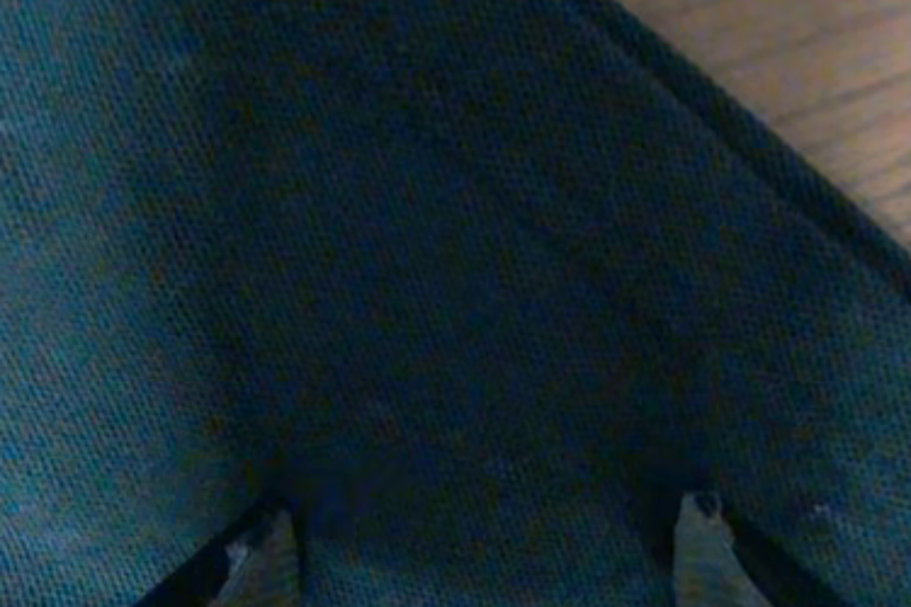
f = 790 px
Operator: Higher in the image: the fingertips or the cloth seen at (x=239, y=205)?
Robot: The cloth seen at (x=239, y=205) is higher in the image.
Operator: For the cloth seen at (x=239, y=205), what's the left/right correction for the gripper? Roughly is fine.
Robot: That's 1 in to the left.
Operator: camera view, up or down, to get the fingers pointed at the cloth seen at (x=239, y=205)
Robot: Up, in the image.
